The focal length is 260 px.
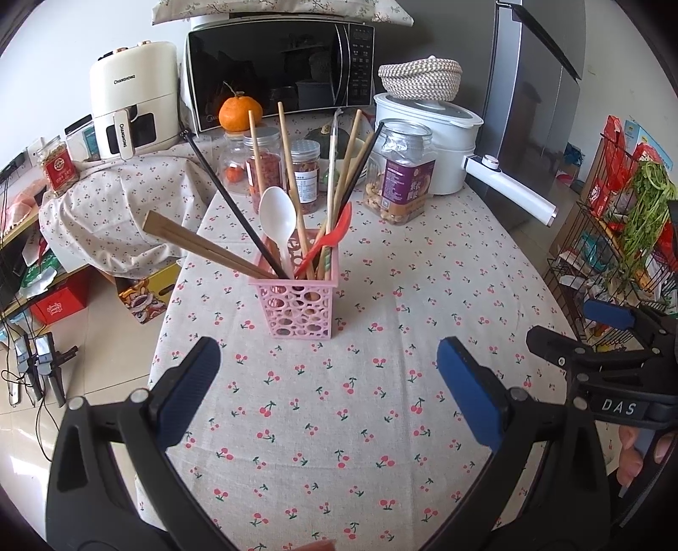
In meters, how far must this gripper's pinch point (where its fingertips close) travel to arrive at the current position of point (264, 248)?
0.131

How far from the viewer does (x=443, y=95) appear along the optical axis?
0.382 m

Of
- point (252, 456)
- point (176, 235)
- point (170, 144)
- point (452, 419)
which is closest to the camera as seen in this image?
point (176, 235)

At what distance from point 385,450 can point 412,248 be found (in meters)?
0.293

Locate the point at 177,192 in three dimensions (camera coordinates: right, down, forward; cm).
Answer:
(-35.3, -17.4, 52.5)

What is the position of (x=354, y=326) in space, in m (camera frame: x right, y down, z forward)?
(0.031, 0.070, 0.297)

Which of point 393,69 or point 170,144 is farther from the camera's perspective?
point 170,144

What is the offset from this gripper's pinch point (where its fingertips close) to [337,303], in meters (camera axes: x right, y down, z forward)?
(0.012, 0.012, 0.191)

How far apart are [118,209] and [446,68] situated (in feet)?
2.485

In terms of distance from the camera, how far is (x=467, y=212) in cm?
46.9

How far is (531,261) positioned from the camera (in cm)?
81.4

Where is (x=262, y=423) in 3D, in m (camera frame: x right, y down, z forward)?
(-0.063, 0.152, 0.213)

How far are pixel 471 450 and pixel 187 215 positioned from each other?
687 millimetres

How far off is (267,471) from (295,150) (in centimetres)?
41.0

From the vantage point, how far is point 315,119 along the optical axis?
0.611 meters

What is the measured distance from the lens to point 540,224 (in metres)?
0.993

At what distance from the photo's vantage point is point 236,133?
0.418 m

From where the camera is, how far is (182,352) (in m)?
0.262

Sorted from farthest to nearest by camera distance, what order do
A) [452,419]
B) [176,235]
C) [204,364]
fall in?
[452,419], [176,235], [204,364]

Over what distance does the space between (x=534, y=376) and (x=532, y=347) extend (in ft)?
0.598

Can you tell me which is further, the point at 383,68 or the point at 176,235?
the point at 383,68

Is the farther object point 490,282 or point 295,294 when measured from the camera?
point 490,282

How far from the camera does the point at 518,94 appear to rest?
15.31 inches

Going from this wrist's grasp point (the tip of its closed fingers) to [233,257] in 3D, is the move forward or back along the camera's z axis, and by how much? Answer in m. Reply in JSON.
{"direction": "forward", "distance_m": 0.049}

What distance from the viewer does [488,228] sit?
436mm

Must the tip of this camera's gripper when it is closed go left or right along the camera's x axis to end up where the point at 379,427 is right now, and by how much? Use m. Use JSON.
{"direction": "right", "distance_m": 0.051}

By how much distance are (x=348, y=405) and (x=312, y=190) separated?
32.6 cm
